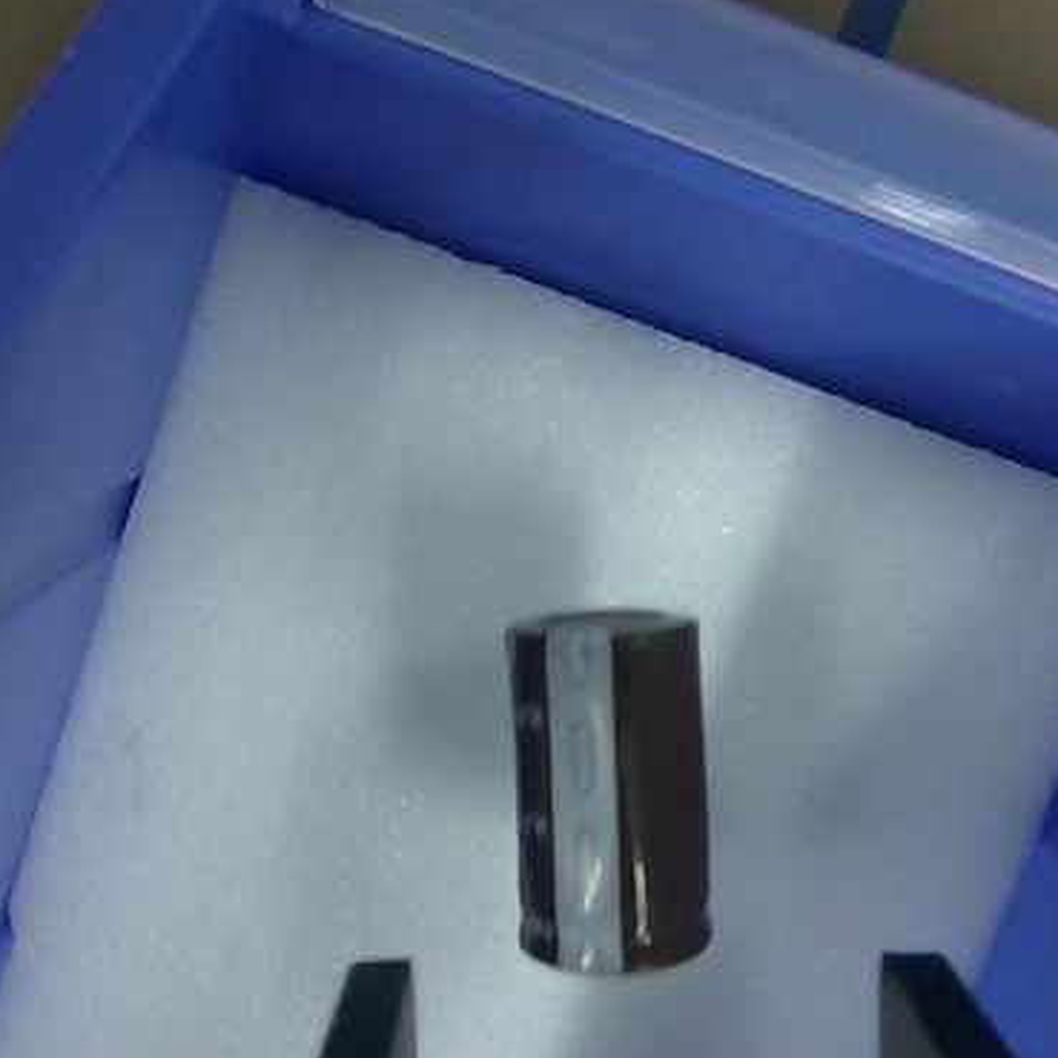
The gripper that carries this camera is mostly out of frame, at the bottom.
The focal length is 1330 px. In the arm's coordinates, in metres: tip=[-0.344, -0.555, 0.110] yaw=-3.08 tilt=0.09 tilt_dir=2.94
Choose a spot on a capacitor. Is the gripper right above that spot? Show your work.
Capacitor: pixel (606, 680)
Spot straight below the gripper: (604, 897)
Error right in the picture: about 0.001 m
Error up in the picture: about 0.032 m
Picture right, in the arm's axes = (cos(yaw), sin(yaw)) = (cos(-3.08), sin(-3.08)) = (-0.998, -0.062)
Picture up, in the arm's axes = (-sin(yaw), cos(yaw)) = (0.062, -0.998)
Move = error right * picture right + error up * picture up = 0.001 * (-0.998, -0.062) + 0.032 * (0.062, -0.998) = (0.001, -0.032) m
New position = tip + move = (-0.344, -0.555) + (0.001, -0.032) = (-0.343, -0.587) m
Length of the move = sqrt(0.001^2 + (-0.032)^2) = 0.032 m
Lined up (within 0.02 m)? 0.032 >= 0.02, so no
